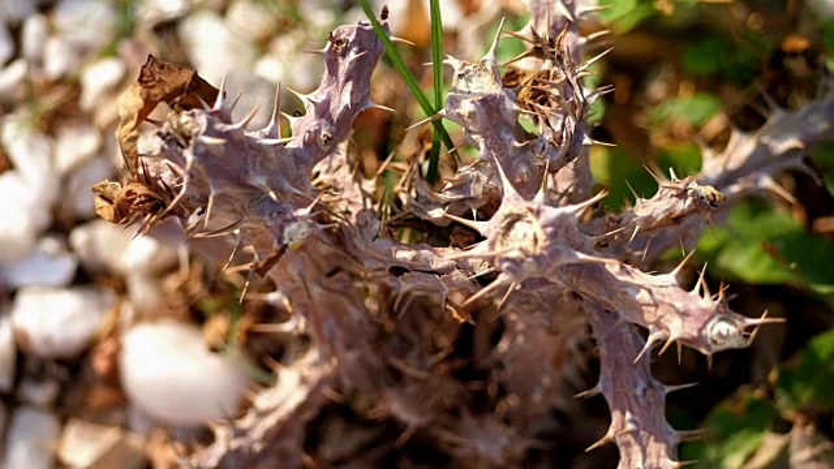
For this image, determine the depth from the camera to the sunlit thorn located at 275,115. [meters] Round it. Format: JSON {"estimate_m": 0.24}
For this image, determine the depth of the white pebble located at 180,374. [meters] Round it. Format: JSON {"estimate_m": 0.38}
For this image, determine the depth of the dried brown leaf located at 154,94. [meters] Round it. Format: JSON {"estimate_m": 0.25}
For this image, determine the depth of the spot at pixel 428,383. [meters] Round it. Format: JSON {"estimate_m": 0.32}
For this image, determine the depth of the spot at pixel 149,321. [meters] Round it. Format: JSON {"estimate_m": 0.39}
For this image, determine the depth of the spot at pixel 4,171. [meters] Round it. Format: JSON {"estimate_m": 0.41}
